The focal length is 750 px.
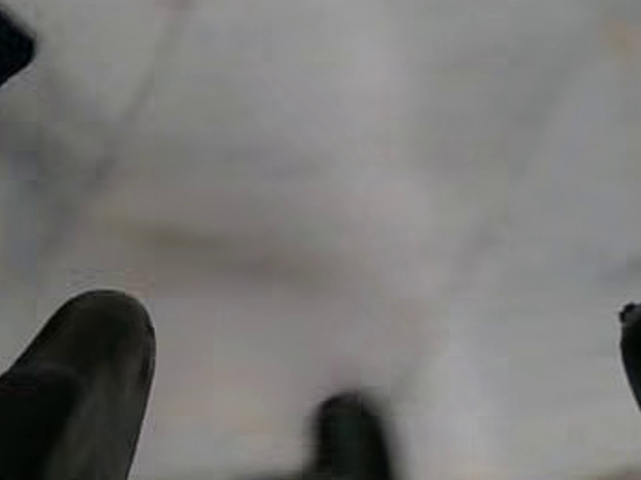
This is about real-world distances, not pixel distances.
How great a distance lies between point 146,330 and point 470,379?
0.520 metres

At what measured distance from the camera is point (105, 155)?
620 millimetres

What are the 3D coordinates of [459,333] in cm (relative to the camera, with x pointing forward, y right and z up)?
(59.2, 10.9, -7.4)

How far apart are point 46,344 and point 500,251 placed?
1.759ft

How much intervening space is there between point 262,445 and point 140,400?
0.529 meters

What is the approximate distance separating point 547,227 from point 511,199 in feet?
0.116

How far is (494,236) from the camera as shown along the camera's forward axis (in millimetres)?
590

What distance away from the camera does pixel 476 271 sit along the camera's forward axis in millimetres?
591

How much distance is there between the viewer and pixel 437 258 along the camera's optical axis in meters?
0.594

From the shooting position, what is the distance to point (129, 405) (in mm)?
91

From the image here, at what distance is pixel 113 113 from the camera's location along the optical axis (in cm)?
62.0

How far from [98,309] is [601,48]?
571 mm

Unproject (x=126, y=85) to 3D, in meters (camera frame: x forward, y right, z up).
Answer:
(0.620, -0.165, 0.131)

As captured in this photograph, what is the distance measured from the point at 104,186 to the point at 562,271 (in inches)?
14.94

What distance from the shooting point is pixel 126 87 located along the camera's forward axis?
0.620 metres

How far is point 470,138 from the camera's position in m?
0.592

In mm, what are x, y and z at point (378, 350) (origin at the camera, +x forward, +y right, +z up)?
(598, 46, -89)

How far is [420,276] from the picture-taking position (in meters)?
0.595
